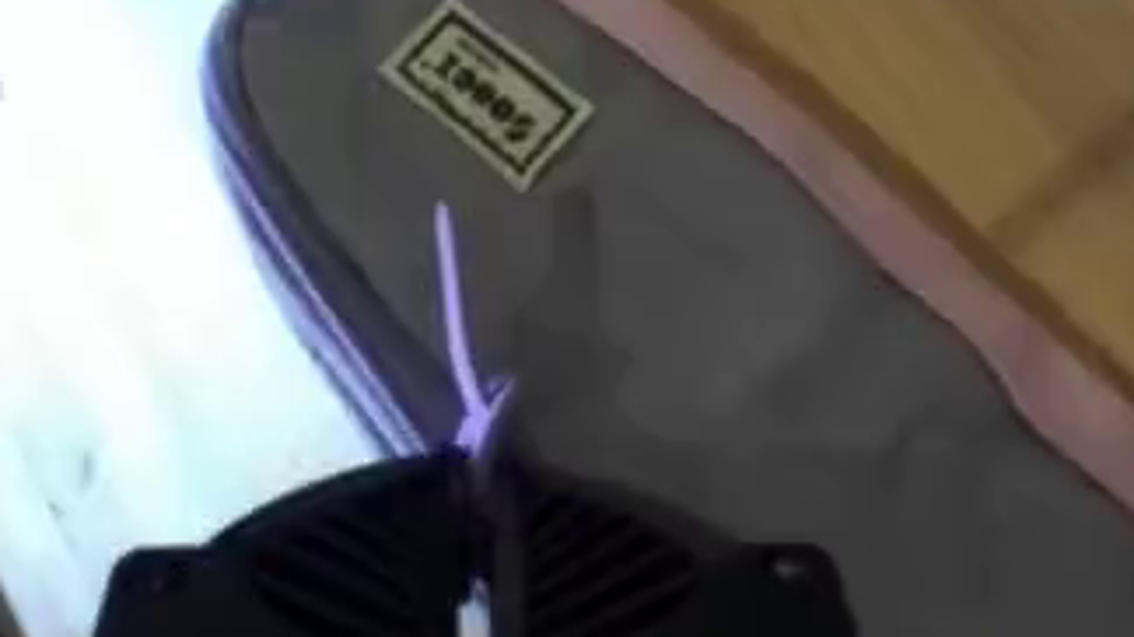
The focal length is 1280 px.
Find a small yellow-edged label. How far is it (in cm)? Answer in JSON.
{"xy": [460, 68], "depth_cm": 23.9}
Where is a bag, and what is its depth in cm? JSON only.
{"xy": [764, 348], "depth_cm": 22.2}
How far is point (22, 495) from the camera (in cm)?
44.3
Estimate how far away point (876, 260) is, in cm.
22.9
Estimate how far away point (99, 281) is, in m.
0.40
